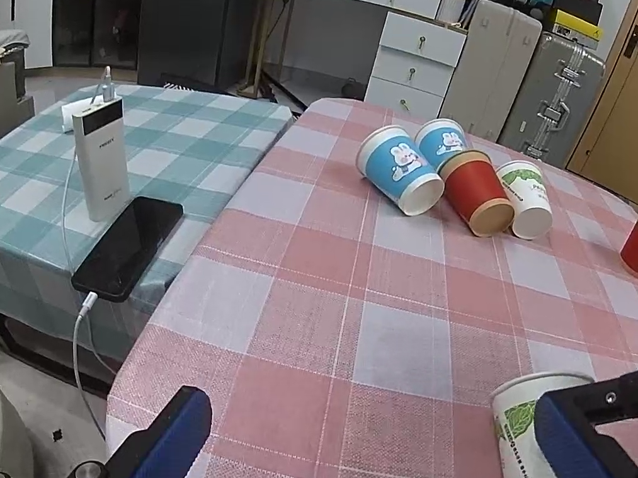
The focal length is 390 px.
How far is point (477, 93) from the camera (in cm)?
165.5
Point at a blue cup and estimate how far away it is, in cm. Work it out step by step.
Location: (390, 160)
Edges: (370, 135), (428, 209)
Size in pixels = sqrt((428 - 370)^2 + (209 - 135)^2) = 94 px
Real size ≈ 10.6 cm
Depth = focal length * real size / size in pixels = 390 * 10.6 / 94 = 44.0 cm
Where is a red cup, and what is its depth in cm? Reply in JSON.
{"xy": [474, 188], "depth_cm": 41.6}
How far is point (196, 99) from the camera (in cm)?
76.6
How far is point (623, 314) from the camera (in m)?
0.41
